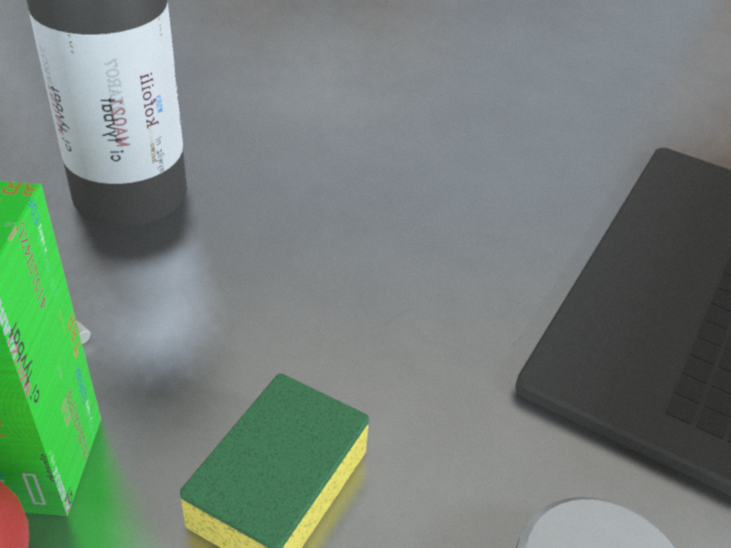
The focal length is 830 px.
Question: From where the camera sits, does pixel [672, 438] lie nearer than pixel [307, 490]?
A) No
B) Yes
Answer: A)

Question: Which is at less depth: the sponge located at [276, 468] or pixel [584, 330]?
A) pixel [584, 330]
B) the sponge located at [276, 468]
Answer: B)

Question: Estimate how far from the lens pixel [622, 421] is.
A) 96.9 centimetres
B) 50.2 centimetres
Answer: B)

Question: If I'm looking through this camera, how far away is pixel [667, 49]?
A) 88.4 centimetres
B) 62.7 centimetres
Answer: A)

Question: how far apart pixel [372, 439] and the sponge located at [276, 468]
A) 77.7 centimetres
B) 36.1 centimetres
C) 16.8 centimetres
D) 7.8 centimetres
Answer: D)

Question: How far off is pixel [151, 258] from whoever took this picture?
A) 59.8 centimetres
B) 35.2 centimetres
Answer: A)

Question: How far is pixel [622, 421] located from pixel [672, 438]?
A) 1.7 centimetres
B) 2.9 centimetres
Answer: B)

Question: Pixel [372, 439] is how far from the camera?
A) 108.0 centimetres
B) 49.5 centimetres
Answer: B)

